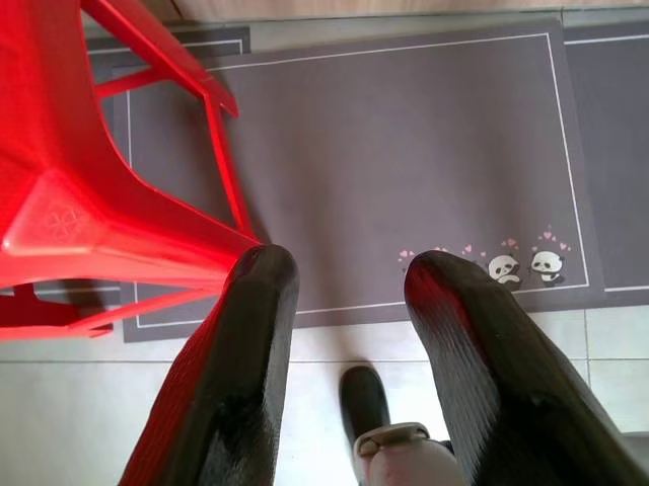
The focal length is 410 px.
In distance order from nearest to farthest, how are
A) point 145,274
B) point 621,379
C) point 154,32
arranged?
point 145,274, point 154,32, point 621,379

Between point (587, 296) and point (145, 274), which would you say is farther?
point (587, 296)

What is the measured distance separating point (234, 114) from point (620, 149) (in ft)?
2.04

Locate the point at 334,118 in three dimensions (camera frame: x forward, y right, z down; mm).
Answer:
(679, 12, -199)

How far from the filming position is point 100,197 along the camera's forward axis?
0.26 m

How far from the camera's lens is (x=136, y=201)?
0.977 ft

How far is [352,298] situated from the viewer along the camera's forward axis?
65.3 cm

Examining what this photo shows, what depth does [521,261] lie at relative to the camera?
0.65m

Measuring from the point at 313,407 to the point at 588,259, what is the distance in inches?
19.29

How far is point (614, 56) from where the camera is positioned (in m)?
0.67

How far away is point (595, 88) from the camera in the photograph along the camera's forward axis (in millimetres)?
669

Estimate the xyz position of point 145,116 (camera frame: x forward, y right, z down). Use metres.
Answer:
(0.689, -0.302, -0.206)

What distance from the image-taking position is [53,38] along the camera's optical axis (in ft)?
0.85

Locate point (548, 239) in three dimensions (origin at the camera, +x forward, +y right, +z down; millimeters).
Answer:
(649, 350, -1)

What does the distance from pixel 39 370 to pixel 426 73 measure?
31.53 inches

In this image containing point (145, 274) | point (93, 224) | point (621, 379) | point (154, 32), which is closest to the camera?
point (93, 224)

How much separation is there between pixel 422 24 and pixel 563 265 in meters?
0.46

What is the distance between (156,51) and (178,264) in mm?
238

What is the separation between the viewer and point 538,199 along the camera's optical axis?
2.147ft

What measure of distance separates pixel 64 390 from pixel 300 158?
1.770 feet

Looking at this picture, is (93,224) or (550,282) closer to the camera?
(93,224)

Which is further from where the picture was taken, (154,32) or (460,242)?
(460,242)

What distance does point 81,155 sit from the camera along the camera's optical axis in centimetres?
25.1
